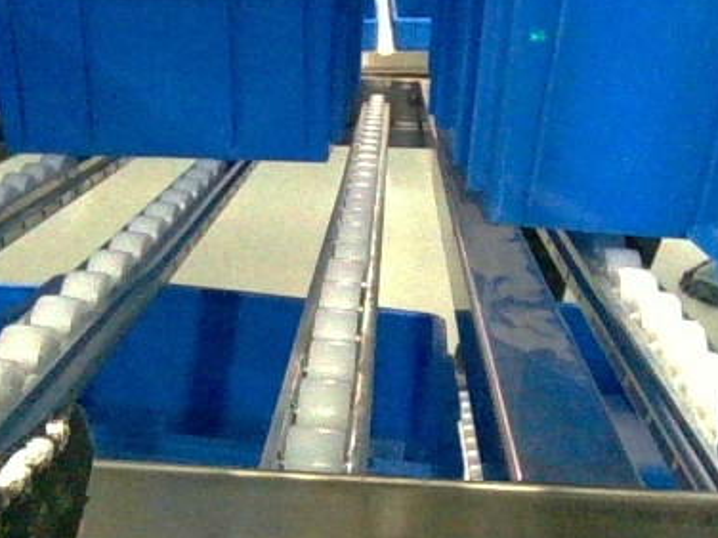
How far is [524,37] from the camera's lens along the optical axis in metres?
0.412

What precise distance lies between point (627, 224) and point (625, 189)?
0.021 meters

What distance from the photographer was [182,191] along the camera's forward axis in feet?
2.007

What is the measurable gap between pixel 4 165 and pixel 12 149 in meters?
0.026

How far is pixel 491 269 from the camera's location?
1.314ft

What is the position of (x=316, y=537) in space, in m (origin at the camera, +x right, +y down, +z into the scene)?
(-0.013, 0.079, 0.228)

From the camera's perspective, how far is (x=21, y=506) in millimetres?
80

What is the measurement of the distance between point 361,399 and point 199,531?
12.5 centimetres

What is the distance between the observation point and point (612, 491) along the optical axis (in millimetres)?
224

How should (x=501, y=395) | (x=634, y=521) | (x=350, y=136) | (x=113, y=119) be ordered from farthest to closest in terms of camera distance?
(x=350, y=136) > (x=113, y=119) > (x=501, y=395) > (x=634, y=521)

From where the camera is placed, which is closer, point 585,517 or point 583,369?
point 585,517

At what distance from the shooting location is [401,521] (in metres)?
0.228

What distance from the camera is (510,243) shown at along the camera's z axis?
0.432 m

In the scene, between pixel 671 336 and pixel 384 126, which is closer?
pixel 671 336

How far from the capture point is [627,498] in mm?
223

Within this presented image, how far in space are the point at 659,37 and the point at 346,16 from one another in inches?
13.42

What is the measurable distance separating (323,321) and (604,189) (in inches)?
7.21

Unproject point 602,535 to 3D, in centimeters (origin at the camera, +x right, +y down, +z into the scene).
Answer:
(7.1, 7.8, 22.6)

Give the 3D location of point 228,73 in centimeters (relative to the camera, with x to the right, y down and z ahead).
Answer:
(-11.5, -17.4, 67.5)

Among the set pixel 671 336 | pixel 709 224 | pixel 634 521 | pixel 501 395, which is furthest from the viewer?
pixel 709 224

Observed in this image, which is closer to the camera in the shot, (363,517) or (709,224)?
(363,517)

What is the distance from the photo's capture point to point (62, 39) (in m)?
0.667

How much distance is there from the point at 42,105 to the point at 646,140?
0.524 m
